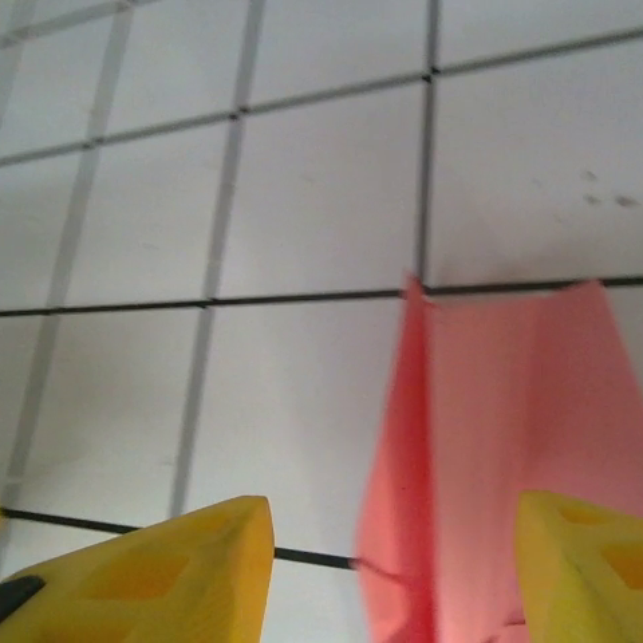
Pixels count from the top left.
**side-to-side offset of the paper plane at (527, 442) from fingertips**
2 inches right.

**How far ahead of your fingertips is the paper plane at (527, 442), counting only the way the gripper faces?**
3 inches.

